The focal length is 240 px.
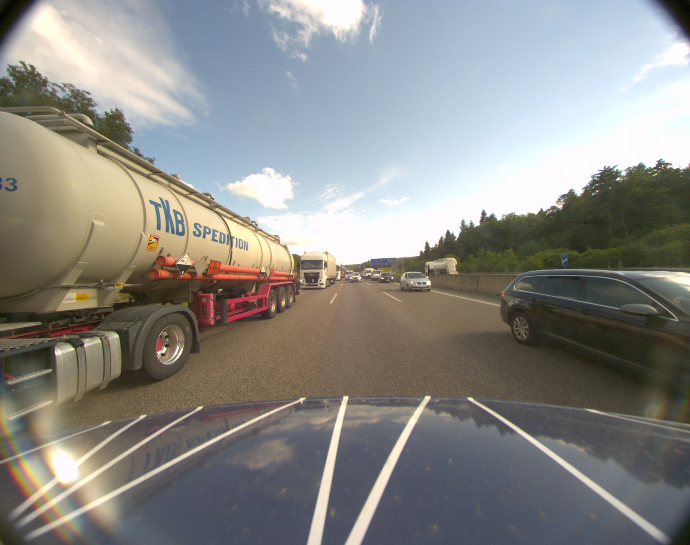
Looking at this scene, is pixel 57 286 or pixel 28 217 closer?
pixel 28 217

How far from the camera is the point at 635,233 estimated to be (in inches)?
2574

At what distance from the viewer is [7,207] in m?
2.34

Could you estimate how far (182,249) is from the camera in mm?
4332

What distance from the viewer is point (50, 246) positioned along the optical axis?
2523mm

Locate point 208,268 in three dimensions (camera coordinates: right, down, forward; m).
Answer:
(-3.01, -0.14, 5.29)

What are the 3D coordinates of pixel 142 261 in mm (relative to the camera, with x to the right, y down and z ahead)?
(-3044, -211, 3624)

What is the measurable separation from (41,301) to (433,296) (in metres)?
15.3

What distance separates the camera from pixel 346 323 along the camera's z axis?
25.9 ft

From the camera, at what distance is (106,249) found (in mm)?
3057

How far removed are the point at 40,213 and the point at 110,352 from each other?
165 cm

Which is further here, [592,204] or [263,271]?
[592,204]

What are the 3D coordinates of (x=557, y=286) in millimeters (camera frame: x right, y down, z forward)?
(3611, 189, 4138)

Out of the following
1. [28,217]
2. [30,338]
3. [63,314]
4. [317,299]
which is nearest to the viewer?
[28,217]

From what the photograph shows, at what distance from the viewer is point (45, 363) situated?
2.30 m

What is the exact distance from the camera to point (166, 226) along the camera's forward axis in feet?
13.1

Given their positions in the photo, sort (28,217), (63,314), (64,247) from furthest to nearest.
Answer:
(63,314) > (64,247) > (28,217)

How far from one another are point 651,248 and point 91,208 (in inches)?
1952

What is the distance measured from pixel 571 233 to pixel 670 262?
5832cm

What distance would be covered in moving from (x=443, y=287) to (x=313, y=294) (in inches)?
444

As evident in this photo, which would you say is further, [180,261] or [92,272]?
[180,261]

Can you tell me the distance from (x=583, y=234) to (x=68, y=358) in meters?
103

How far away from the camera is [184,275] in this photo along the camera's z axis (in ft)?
13.5
